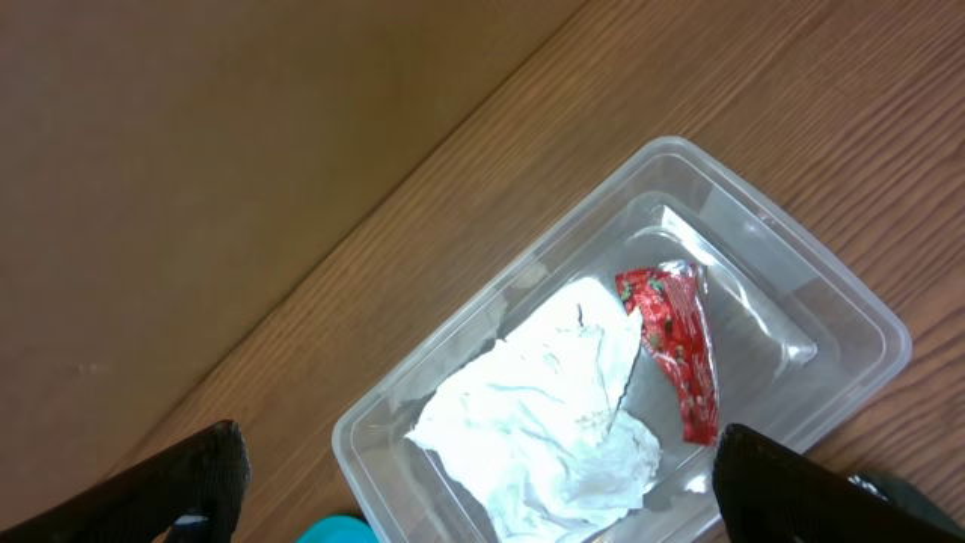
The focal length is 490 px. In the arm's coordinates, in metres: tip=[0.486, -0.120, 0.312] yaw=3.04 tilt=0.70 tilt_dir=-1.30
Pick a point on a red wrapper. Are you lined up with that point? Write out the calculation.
Red wrapper: pixel (661, 288)
Going straight down, the gripper lands at: (594, 396)
Offset right in the image: about 0.052 m
Offset up in the image: about 0.081 m
Image right, in the arm's axes = (cos(yaw), sin(yaw)) = (cos(3.04), sin(3.04)) = (-0.995, 0.101)
Image up, in the arm's axes = (-sin(yaw), cos(yaw)) = (-0.101, -0.995)
Move = offset right * image right + offset up * image up = 0.052 * (-0.995, 0.101) + 0.081 * (-0.101, -0.995) = (-0.060, -0.075) m
Goal = tip + move = (0.486, -0.120) + (-0.060, -0.075) = (0.426, -0.195) m
Distance to move = sqrt((-0.060)^2 + (-0.075)^2) = 0.096 m
Lined up (within 0.02 m)? 0.096 >= 0.02, so no
